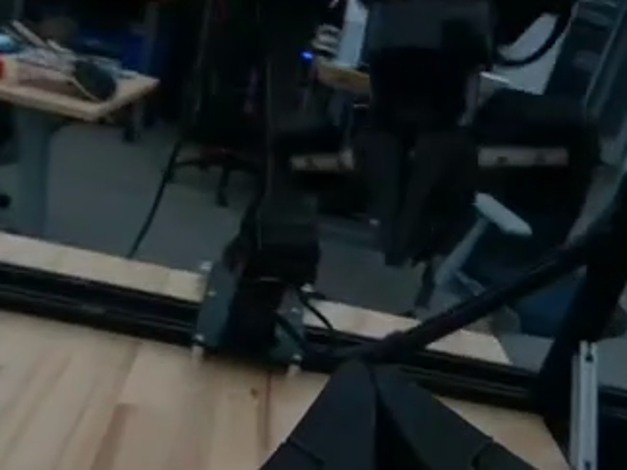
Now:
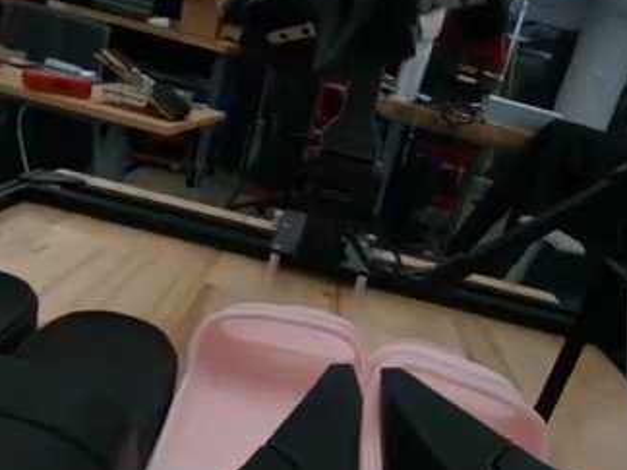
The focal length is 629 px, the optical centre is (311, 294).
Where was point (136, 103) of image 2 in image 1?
[56, 76]
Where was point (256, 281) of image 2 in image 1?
[177, 387]
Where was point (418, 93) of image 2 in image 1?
[360, 60]
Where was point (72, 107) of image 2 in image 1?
out of view
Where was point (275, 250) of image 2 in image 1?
[198, 342]
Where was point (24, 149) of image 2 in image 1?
out of view
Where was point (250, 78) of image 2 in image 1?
[185, 22]
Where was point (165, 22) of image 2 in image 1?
out of view
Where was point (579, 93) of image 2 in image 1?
hidden
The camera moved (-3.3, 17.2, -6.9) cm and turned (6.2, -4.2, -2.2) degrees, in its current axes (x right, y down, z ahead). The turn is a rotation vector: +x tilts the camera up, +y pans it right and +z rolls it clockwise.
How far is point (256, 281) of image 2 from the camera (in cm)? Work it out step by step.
In image 1: (177, 387)
Lens distortion: small
Corrected for the turn = (177, 387) rotated by (-6.2, 4.2, 2.2) degrees = (217, 452)
Shift in y = 452 - 281 = 171 px
Pixels from centre = 452 - 294 = 158 px
Depth = (focal length × move down - pixels from centre × move ahead) / shift = (629 × 17.2 - 158 × (-6.9)) / 171 = (10818.8 - (-1090.2)) / 171 = 11909 / 171 = 69.6 cm
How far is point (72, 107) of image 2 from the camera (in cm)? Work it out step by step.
In image 1: out of view, so can't triangulate
Depth ≈ 199.0 cm
